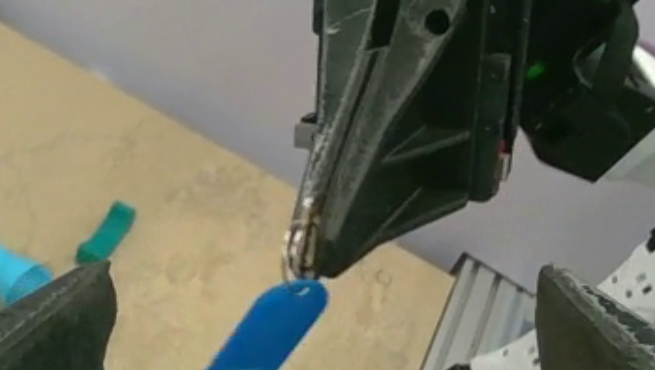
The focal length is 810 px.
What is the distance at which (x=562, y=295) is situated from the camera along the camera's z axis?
5.13 inches

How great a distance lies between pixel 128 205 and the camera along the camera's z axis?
89.2 cm

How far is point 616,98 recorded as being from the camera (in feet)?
1.18

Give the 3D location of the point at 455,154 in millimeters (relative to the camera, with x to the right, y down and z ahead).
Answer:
(42, -10, 262)

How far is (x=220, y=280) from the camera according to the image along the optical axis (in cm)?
86.1

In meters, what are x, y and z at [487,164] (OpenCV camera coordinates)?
(0.054, -0.007, 0.268)

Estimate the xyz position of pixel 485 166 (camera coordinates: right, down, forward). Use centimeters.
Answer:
(5.3, -0.6, 26.8)

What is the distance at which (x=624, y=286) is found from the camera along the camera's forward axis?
1.966 feet

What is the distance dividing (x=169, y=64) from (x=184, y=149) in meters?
0.11

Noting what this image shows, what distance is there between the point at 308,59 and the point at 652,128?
23.07 inches

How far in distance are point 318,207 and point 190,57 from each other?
801 millimetres

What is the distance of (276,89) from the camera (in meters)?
0.96

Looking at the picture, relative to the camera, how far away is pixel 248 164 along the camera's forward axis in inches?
39.23

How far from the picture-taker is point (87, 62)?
1.03 m

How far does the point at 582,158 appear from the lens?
0.38 metres

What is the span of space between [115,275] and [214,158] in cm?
21.5

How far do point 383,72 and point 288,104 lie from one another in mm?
743

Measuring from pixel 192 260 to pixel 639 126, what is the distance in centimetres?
58.2
